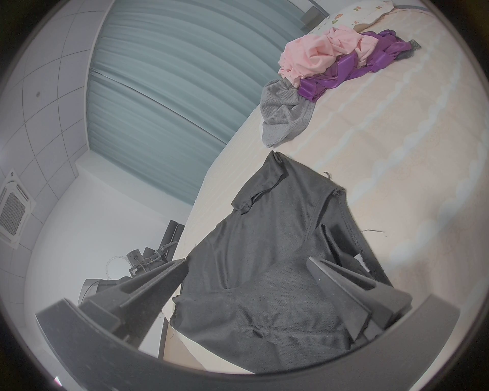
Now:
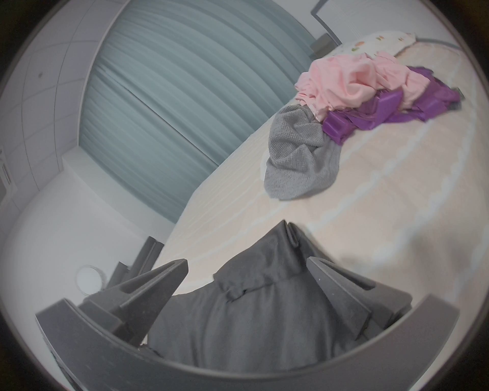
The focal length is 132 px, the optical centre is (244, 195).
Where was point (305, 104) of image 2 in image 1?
[284, 77]
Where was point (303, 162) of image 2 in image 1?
[284, 116]
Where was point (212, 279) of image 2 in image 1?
[231, 210]
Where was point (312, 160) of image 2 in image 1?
[288, 113]
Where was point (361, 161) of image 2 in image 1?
[324, 109]
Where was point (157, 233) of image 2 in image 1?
[178, 216]
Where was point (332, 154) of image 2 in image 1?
[307, 109]
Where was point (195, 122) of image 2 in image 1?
[199, 106]
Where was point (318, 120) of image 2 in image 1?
[295, 86]
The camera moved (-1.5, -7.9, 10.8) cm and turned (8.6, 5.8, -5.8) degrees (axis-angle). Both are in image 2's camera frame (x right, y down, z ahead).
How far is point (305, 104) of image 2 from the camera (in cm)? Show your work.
In image 1: (284, 77)
Lens distortion: too large to triangulate
Estimated depth ≈ 21.9 cm
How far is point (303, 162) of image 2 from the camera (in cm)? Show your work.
In image 1: (284, 116)
Lens distortion: too large to triangulate
Estimated depth ≈ 19.8 cm
